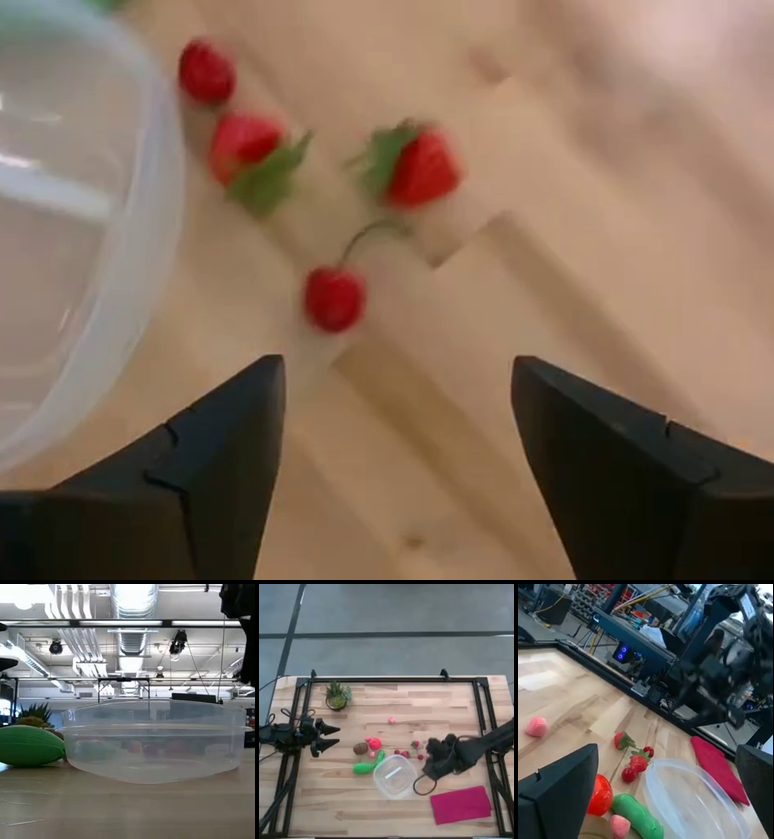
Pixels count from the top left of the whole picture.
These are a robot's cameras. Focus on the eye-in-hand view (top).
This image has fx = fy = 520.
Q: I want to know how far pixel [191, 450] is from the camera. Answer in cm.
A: 6 cm, roughly.
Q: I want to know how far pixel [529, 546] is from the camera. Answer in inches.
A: Roughly 8 in.
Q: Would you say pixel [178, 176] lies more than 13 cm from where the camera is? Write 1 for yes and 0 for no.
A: 1
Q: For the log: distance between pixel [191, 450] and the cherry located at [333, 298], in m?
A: It's about 0.13 m.
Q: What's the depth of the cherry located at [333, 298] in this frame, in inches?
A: Approximately 8 in.
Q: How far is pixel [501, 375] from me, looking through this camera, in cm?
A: Roughly 22 cm from the viewpoint.
